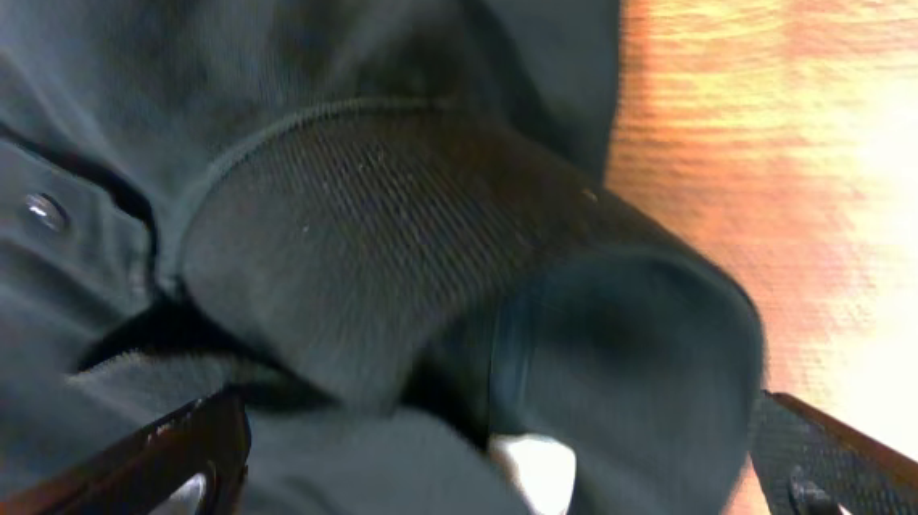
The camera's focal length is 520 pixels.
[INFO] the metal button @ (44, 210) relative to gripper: left: 12 centimetres, up: 2 centimetres, forward: 5 centimetres
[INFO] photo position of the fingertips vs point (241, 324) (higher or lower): lower
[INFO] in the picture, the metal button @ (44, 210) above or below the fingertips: above
